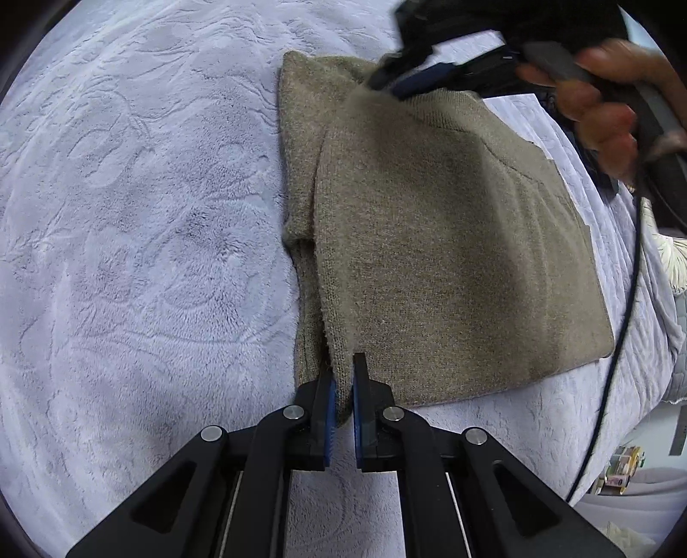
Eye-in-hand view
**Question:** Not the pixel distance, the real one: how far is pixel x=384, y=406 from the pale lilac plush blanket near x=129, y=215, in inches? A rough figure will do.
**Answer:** 6 in

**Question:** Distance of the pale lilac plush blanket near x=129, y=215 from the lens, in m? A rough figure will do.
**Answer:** 0.10 m

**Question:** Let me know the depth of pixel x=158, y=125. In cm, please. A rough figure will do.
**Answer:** 11 cm

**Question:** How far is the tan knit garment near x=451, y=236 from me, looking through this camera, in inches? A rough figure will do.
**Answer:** 6 in

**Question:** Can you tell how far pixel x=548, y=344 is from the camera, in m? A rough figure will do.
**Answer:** 0.17 m

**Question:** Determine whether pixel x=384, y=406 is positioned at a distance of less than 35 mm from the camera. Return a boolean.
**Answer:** false

